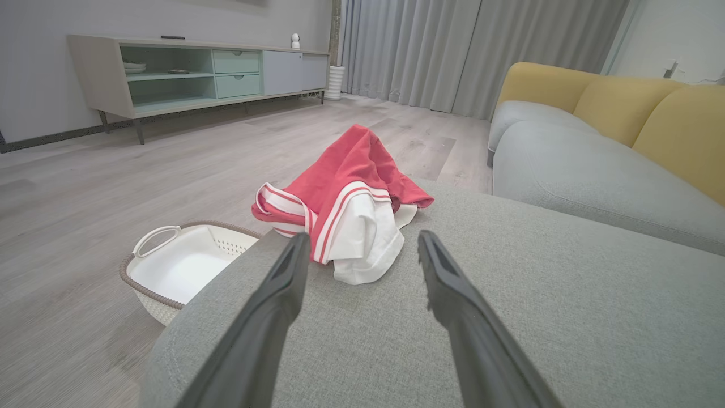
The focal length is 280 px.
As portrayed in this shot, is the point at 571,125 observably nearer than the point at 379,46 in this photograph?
Yes

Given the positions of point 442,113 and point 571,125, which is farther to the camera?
point 442,113

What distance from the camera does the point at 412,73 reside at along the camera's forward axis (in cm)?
360.5

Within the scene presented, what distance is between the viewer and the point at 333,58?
10.698 feet

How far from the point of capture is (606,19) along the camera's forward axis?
8.789 ft

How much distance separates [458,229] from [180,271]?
2.038 feet

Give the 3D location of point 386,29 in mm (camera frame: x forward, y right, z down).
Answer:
(3492, 311, -2388)

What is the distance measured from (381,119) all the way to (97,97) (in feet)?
6.964

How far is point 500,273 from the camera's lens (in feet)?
0.976

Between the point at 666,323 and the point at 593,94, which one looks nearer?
the point at 666,323

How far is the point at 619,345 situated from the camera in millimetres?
230

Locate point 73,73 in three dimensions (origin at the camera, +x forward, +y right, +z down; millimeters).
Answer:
(1367, -1528, -756)

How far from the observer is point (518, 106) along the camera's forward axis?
6.823 feet

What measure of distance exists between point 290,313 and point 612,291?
356 millimetres

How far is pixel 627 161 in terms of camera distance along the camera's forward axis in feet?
2.958

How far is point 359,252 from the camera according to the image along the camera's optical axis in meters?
0.250

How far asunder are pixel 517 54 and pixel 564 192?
331.7 centimetres

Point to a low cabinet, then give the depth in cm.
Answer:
(187,67), 173.2 cm
